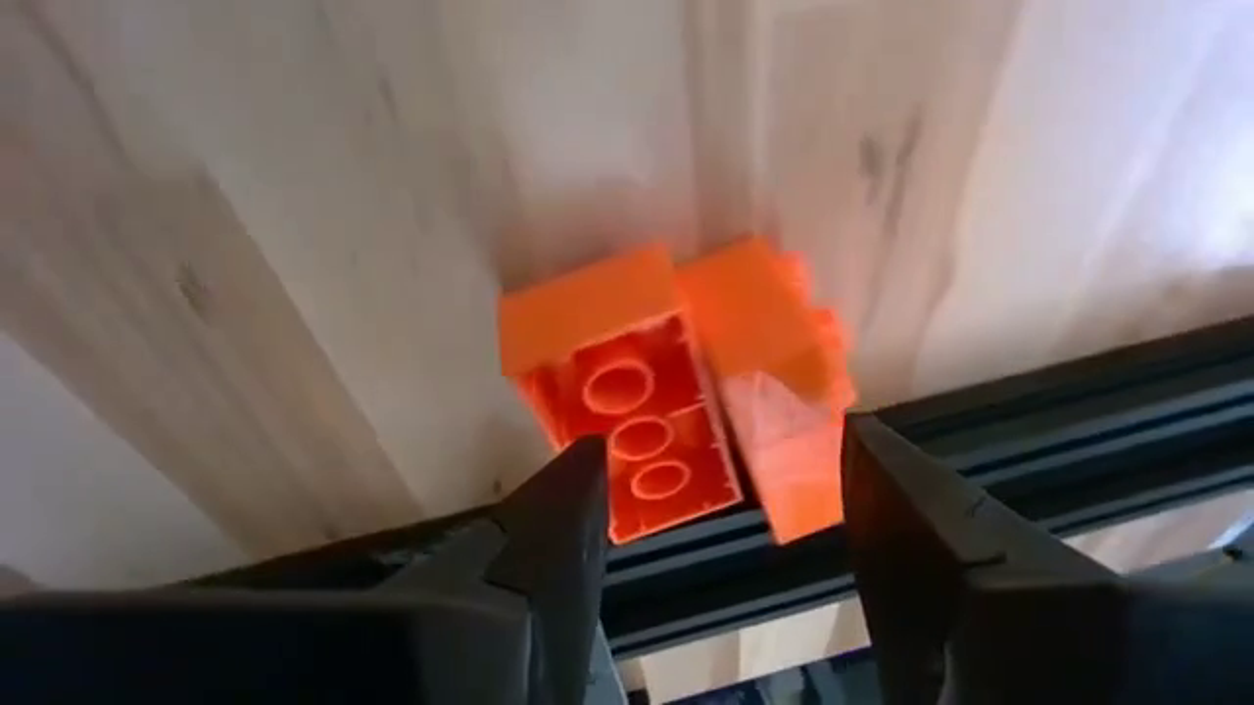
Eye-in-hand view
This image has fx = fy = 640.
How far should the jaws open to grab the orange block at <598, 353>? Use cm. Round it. 3 centimetres
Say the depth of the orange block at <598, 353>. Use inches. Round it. 4 inches
